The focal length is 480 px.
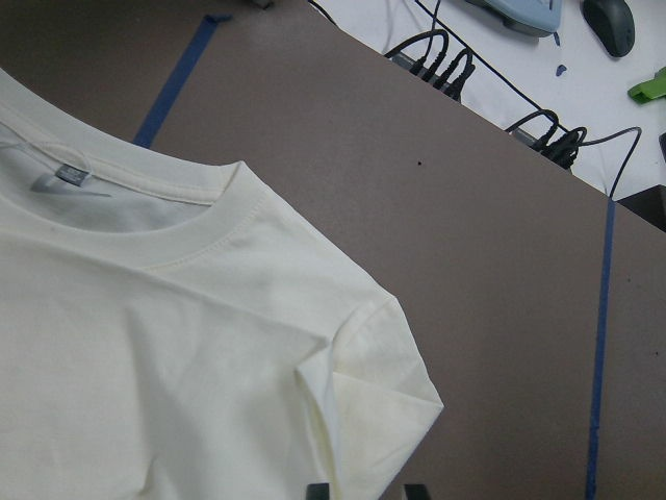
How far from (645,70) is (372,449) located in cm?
80.0

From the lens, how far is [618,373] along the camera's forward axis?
0.42 metres

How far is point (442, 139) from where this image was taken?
404 millimetres

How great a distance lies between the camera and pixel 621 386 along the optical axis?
1.359 feet

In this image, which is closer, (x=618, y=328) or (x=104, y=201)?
(x=104, y=201)

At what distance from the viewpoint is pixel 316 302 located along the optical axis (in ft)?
1.03

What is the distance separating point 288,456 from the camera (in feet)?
0.92

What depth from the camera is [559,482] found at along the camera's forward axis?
358 millimetres

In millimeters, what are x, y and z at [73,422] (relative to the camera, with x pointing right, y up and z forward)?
(-129, -84, 240)

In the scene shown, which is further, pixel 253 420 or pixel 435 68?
pixel 435 68

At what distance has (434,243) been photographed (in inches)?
14.57

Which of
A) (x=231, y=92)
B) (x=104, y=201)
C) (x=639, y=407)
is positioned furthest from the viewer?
(x=639, y=407)

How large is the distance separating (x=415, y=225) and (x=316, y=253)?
8.7 cm

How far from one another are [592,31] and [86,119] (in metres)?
0.76

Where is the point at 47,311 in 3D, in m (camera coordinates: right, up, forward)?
(-0.147, -0.030, 0.248)

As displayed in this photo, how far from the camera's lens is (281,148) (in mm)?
334

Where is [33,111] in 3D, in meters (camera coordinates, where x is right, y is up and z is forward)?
(-0.169, 0.079, 0.272)

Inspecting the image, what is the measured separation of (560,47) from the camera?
694mm

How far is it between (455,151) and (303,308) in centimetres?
19.6

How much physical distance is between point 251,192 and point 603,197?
357 mm

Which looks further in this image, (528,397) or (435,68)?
(435,68)

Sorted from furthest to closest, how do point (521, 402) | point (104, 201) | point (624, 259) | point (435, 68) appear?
point (435, 68) > point (624, 259) > point (521, 402) > point (104, 201)

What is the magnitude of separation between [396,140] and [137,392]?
0.26m
